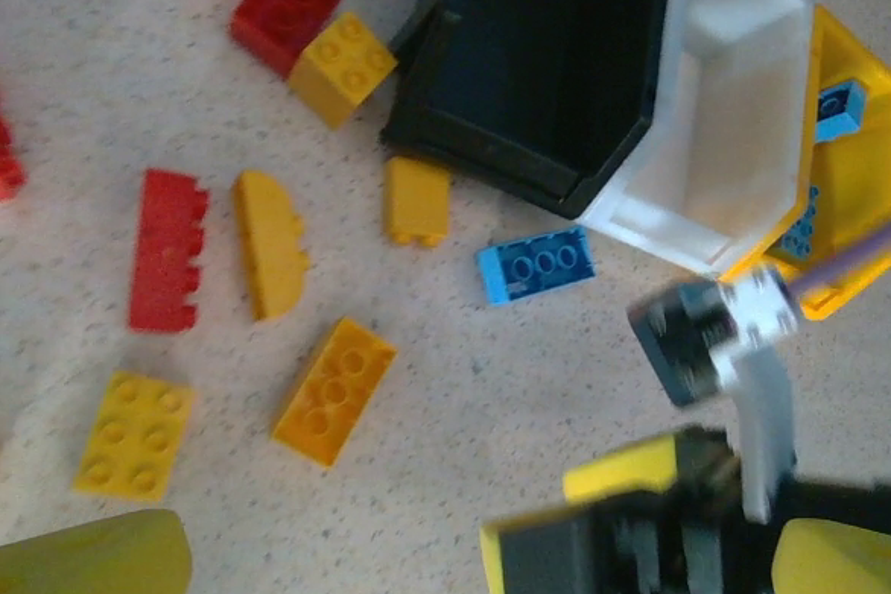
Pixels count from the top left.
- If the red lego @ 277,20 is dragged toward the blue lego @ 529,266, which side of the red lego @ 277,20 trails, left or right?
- Left.
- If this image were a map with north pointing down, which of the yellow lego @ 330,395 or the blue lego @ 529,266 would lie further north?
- The yellow lego.
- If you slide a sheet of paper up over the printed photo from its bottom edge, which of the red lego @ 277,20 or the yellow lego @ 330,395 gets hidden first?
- The yellow lego.
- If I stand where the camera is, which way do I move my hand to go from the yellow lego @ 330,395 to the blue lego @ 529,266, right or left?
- Right.
